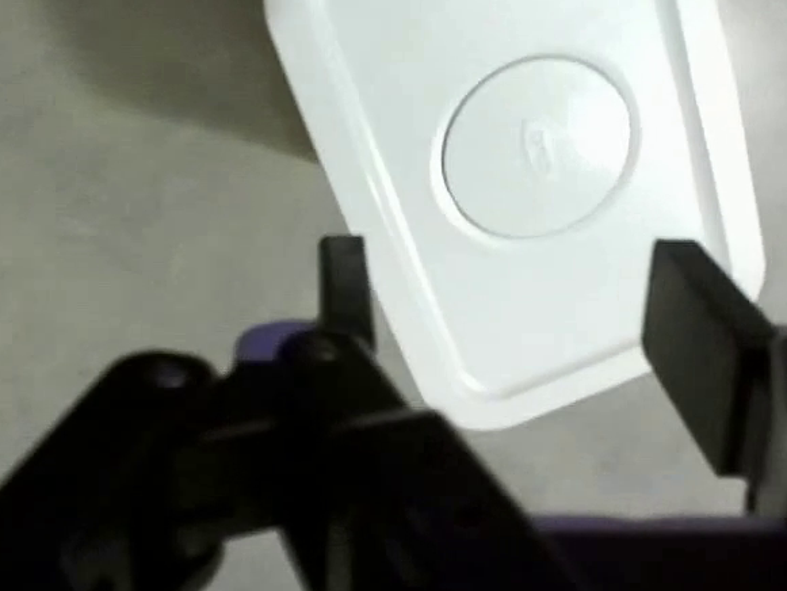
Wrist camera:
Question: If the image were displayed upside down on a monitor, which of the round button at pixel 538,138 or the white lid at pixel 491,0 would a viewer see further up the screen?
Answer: The round button

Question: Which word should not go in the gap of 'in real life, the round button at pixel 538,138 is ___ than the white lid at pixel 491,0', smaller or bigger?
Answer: Bigger

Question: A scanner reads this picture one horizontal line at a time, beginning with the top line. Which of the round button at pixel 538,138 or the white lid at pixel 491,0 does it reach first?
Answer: The white lid

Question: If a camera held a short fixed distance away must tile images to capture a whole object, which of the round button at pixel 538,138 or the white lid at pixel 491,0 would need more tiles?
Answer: The white lid

